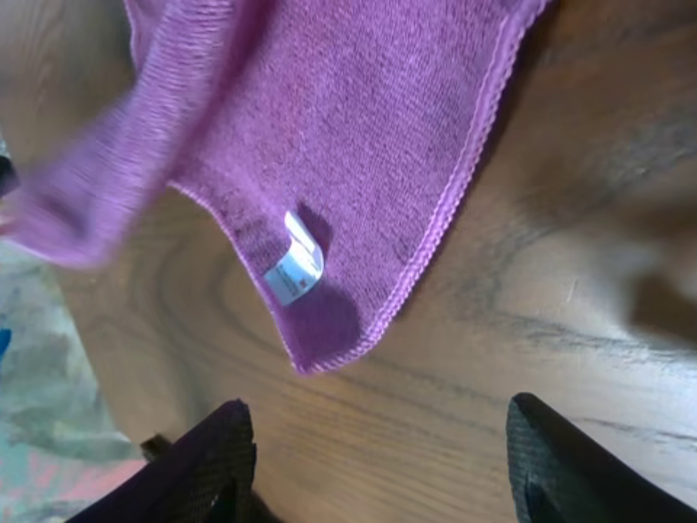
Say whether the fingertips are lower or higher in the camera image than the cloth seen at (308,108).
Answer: lower
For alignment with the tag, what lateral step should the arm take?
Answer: left 1.2 inches
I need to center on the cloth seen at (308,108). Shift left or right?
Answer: left
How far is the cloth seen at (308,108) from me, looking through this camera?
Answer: approx. 6.1 inches
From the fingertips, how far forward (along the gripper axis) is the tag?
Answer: approx. 3.7 inches
